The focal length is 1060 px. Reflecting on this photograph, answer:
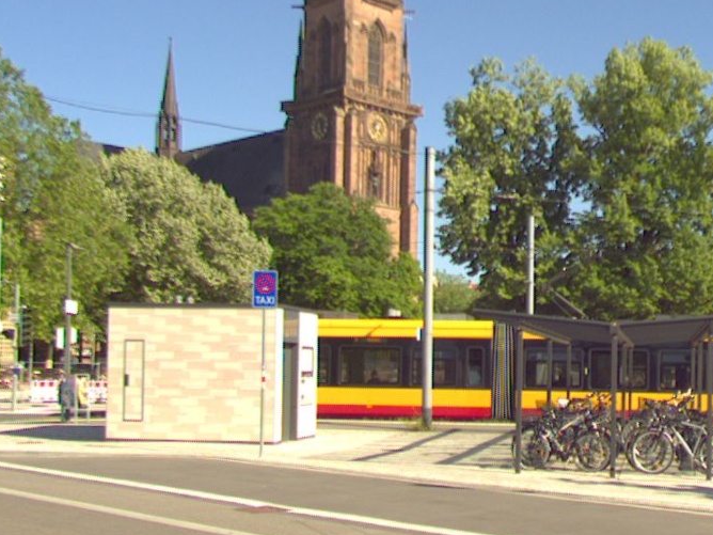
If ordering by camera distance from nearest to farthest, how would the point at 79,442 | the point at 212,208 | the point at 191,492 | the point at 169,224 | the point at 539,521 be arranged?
the point at 539,521 < the point at 191,492 < the point at 79,442 < the point at 169,224 < the point at 212,208

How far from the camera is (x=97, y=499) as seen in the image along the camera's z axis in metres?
13.8

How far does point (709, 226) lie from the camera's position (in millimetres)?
57258

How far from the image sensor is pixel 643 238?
61306 mm

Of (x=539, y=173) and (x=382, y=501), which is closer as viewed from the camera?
(x=382, y=501)

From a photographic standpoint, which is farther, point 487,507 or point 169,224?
point 169,224

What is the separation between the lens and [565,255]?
2429 inches

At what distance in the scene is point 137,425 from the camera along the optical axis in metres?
23.2

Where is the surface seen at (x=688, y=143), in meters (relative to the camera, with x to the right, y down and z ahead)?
(19.25, -7.08, 60.12)

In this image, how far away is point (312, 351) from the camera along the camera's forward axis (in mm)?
24946

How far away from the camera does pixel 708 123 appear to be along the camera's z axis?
200ft

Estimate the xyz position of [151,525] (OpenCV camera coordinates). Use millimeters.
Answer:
(-2020, 2532, 11073)

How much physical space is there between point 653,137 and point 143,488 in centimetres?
4600

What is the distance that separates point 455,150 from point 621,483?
2181 inches

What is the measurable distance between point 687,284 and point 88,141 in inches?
1530

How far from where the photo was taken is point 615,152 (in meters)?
61.7

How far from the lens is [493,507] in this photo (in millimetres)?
12202

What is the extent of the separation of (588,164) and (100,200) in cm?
3060

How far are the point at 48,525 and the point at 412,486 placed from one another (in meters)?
5.05

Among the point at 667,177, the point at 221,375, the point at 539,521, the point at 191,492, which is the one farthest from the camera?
the point at 667,177

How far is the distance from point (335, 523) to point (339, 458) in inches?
344

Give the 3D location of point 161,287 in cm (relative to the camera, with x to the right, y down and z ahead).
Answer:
(-1333, 152, 7886)

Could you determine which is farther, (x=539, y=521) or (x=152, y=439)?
(x=152, y=439)
